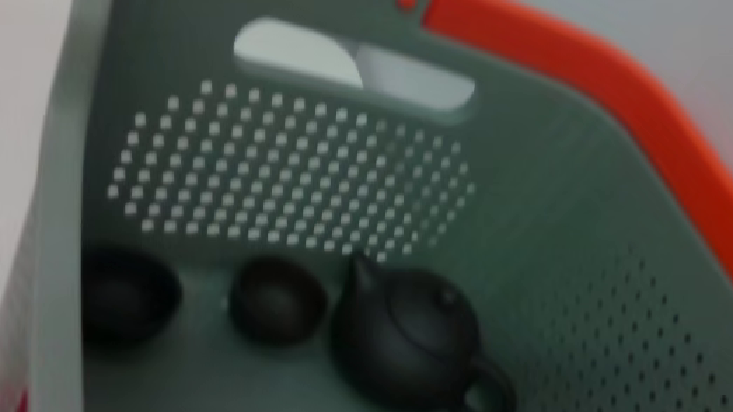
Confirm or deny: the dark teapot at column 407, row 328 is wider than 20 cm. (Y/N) N
